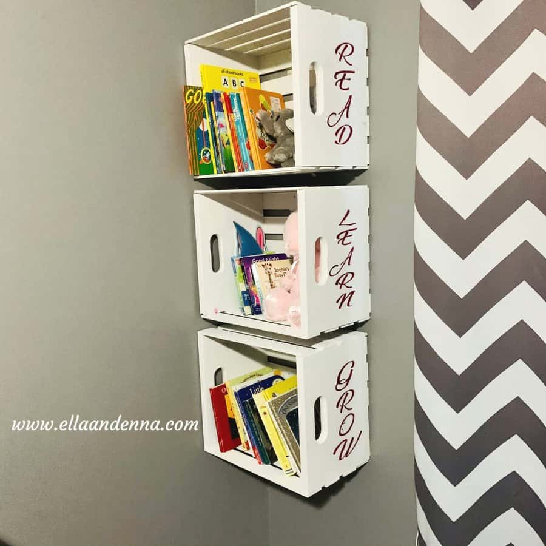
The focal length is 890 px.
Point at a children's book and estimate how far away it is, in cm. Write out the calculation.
Position in the image: (286, 414)
Edge pixels: (279, 383), (298, 471)
Size in the image = sqrt((298 - 279)^2 + (471 - 383)^2) = 90 px
Physical size ≈ 21.2 cm
Distance from the camera = focal length * physical size / size in the image = 890 * 21.2 / 90 = 209.6 cm
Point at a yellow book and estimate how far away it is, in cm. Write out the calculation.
Position in the image: (279, 434)
Edge pixels: (278, 383), (292, 472)
Size in the image = sqrt((292 - 278)^2 + (472 - 383)^2) = 90 px
Physical size ≈ 21.5 cm
Distance from the camera = focal length * physical size / size in the image = 890 * 21.5 / 90 = 212.6 cm
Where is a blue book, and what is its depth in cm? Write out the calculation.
Position in the image: (255, 418)
Edge pixels: (253, 383), (262, 463)
Size in the image = sqrt((262 - 253)^2 + (463 - 383)^2) = 81 px
Physical size ≈ 19.3 cm
Distance from the camera = focal length * physical size / size in the image = 890 * 19.3 / 81 = 212.1 cm
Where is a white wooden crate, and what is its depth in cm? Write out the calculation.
Position in the image: (313, 224)
Edge pixels: (196, 238), (368, 266)
Size in the image = sqrt((368 - 196)^2 + (266 - 238)^2) = 174 px
Physical size ≈ 39.5 cm
Distance from the camera = focal length * physical size / size in the image = 890 * 39.5 / 174 = 202.0 cm
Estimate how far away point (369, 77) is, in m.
1.993
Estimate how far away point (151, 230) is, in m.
2.089
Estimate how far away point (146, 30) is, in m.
2.031
